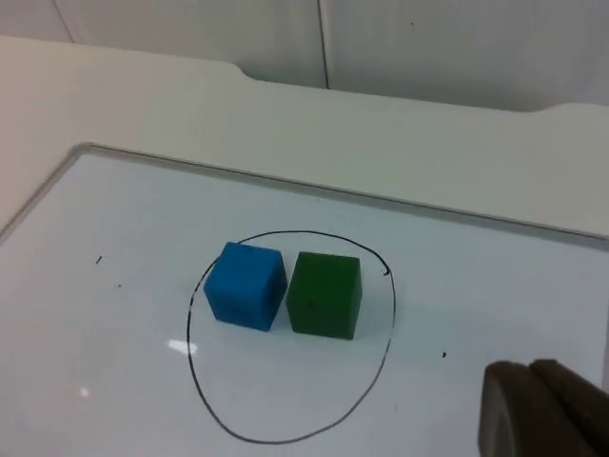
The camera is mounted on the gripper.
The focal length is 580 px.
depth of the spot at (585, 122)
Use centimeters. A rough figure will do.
It's roughly 60cm from the lens.
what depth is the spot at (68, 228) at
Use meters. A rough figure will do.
Roughly 0.59m from the viewpoint.
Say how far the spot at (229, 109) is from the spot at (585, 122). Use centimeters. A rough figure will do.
Straight line: 39cm.
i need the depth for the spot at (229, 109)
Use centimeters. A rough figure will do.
I'd say 70cm.
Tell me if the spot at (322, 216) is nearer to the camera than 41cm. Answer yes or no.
no
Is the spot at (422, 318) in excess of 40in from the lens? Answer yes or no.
no
